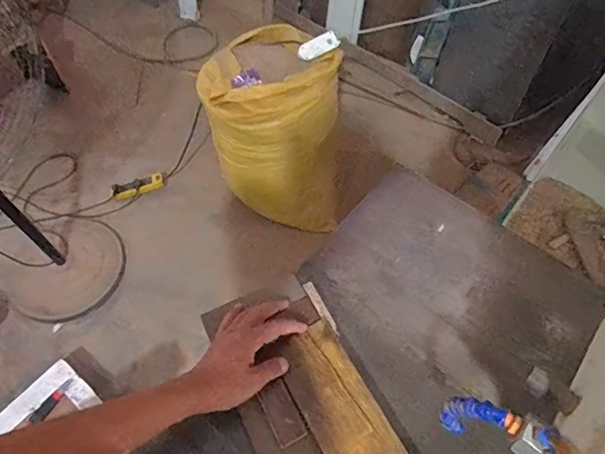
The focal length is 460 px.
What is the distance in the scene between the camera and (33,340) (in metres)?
1.52

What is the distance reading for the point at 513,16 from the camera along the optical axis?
182.8cm

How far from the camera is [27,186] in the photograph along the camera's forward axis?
72.43 inches

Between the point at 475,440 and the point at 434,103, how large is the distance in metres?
1.81

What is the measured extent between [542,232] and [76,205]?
1.69 meters

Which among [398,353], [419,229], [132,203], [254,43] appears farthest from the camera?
[132,203]

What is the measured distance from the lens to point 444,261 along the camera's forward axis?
26.37 inches

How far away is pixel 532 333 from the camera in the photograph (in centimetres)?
61.1

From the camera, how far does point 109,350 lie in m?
1.52

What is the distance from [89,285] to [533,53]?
74.72 inches

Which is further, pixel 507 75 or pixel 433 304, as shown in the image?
pixel 507 75

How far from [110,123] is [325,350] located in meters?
1.97

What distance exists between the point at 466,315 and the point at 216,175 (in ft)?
4.37

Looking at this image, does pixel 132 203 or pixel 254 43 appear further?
pixel 132 203

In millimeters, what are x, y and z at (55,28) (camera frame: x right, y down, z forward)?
(-1104, -889, 2055)

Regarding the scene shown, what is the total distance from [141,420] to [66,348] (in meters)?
1.26

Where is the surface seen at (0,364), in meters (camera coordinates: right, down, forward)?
(-0.977, 0.444, 1.488)

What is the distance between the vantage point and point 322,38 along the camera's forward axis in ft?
4.59

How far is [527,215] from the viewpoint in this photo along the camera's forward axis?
3.572ft

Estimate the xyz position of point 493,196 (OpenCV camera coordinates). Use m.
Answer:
(0.792, -0.126, 1.911)

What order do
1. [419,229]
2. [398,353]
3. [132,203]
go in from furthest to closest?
1. [132,203]
2. [419,229]
3. [398,353]

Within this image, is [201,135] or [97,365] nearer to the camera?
[97,365]

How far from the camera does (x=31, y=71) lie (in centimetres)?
199.6
